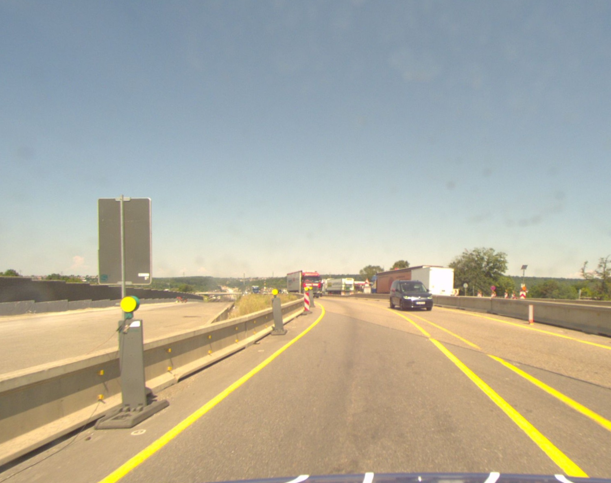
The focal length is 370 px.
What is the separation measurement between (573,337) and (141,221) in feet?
38.4

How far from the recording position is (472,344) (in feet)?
28.4

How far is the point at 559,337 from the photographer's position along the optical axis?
9.24 meters

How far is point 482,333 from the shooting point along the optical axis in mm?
10721

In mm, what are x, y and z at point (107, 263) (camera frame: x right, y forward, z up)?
(-4416, 9501, -577)

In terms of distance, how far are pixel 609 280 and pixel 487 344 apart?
2621 inches

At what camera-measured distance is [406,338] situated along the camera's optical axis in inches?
405

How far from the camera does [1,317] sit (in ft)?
138

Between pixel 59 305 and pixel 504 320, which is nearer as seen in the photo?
pixel 504 320

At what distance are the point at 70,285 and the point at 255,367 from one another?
225 ft

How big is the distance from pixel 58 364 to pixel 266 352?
7.69 meters

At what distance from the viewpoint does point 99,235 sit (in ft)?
31.6

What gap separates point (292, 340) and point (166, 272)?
3.96 metres

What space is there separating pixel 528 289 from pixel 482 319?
58.3 feet

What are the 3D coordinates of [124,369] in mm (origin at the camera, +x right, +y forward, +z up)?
(-2103, 4734, -1554)

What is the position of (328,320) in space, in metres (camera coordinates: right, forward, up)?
(1.17, 16.69, -3.63)

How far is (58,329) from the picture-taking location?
2677 centimetres

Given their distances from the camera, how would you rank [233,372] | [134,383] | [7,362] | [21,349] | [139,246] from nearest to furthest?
[134,383]
[233,372]
[139,246]
[7,362]
[21,349]

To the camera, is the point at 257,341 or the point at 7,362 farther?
the point at 7,362

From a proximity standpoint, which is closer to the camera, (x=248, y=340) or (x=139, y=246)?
(x=139, y=246)

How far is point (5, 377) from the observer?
37.3ft

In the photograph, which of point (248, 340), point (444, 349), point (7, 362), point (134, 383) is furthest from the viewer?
point (7, 362)

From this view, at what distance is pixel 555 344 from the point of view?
8.06 m
